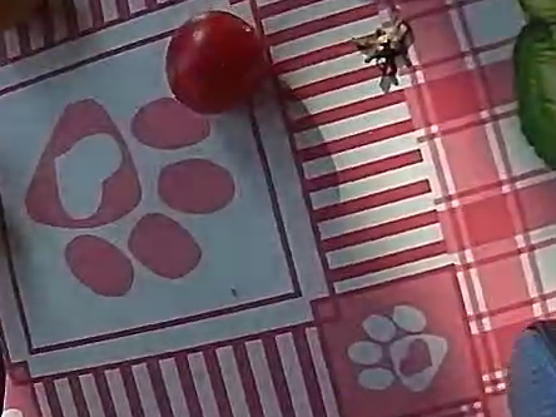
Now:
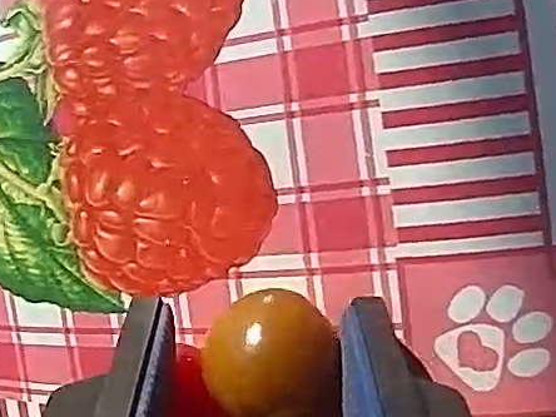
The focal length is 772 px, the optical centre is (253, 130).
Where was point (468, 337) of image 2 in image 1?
out of view
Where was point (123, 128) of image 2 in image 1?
out of view
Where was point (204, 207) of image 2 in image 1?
out of view
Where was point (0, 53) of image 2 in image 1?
out of view
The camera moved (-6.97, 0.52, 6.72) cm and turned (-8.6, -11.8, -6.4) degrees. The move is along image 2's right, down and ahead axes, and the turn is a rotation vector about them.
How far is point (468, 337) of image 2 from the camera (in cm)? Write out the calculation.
Same point in image 1: out of view, so can't triangulate
Depth ~ 11.7 cm
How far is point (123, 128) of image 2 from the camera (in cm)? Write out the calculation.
Same point in image 1: out of view, so can't triangulate
Depth ~ 14.4 cm
